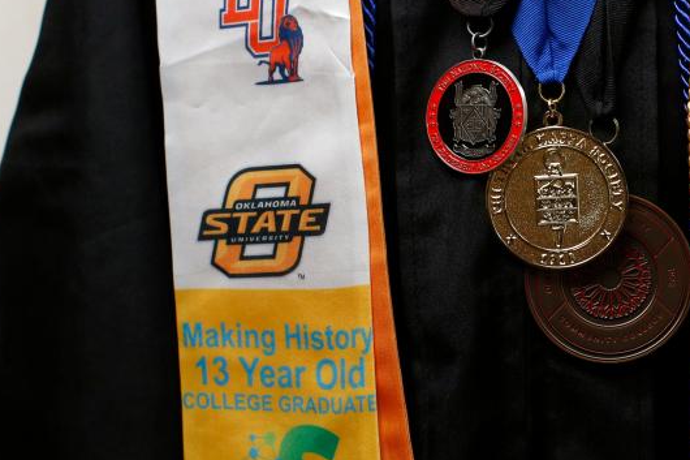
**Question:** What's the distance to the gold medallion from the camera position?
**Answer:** Around 0.637 m.

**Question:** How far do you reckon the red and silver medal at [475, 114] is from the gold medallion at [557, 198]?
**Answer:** Around 0.056 m.

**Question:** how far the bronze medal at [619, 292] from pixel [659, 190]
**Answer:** Around 0.052 m.

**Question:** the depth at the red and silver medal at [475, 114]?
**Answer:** Around 0.646 m.

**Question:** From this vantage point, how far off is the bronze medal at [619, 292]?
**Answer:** Around 0.644 m.

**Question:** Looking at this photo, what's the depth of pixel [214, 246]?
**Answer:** Around 0.676 m.

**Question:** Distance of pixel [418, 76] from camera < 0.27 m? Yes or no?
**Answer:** No.

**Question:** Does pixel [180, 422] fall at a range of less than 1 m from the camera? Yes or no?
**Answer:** Yes.

